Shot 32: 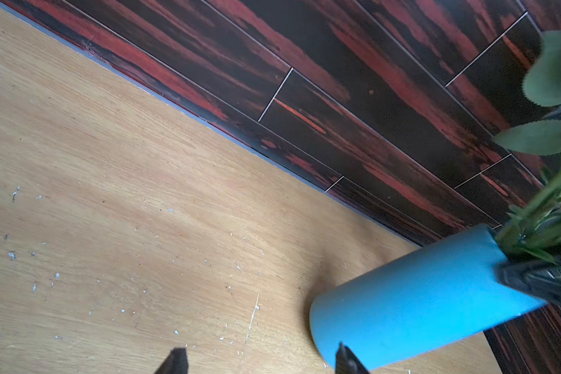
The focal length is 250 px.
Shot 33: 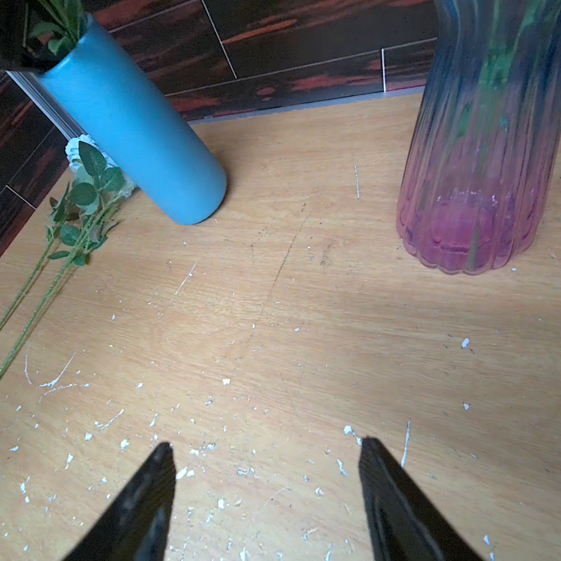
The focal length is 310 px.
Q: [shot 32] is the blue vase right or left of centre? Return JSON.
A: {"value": "right"}
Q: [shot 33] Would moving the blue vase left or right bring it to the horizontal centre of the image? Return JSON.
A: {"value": "right"}
